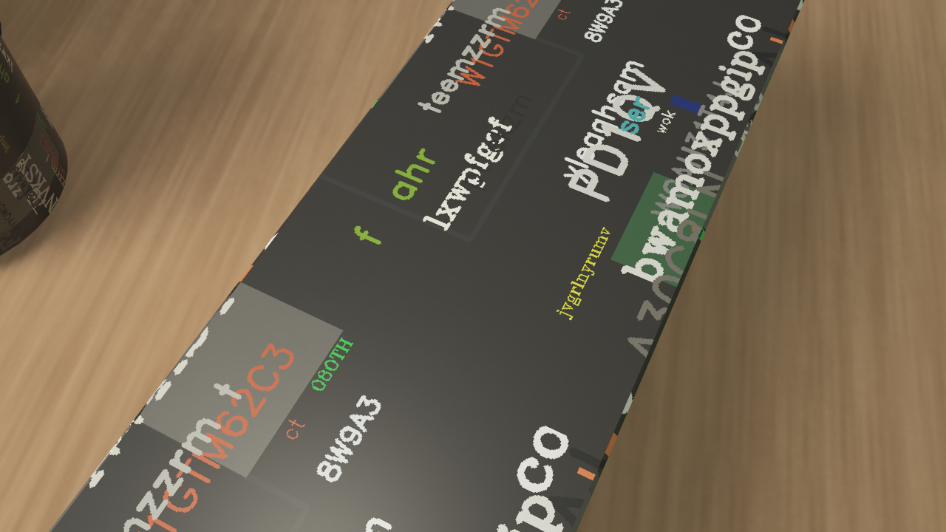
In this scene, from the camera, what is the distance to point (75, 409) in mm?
219

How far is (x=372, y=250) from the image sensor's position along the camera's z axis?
0.531ft

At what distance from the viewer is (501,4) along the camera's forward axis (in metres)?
0.20

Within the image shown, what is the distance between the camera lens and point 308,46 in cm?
29.0

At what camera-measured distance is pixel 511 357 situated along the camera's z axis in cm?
15.1

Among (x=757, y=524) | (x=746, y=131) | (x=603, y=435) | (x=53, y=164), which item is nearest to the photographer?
(x=603, y=435)

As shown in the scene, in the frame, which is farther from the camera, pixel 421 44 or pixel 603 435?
pixel 421 44

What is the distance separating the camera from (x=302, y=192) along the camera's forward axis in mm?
258

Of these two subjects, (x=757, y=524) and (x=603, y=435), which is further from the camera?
(x=757, y=524)

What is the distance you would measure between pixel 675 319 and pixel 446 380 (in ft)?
0.36

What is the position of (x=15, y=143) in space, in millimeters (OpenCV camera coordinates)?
(-119, -32, 223)

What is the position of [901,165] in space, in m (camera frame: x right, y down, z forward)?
(0.135, -0.032, 0.269)

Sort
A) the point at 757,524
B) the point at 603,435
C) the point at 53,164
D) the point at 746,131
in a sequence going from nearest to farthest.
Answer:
the point at 603,435, the point at 746,131, the point at 757,524, the point at 53,164

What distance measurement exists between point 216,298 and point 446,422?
116 mm

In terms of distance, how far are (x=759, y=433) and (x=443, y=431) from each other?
0.11 m

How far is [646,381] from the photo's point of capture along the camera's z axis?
0.23 meters

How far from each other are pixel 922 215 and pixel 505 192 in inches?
6.20

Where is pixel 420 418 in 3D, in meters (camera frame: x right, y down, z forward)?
(-0.009, 0.026, 0.144)

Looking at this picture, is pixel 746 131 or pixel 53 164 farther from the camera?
pixel 53 164

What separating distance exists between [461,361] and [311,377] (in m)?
0.03

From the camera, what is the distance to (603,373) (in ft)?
0.49

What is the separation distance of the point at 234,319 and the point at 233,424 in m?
0.02

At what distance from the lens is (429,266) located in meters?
0.16
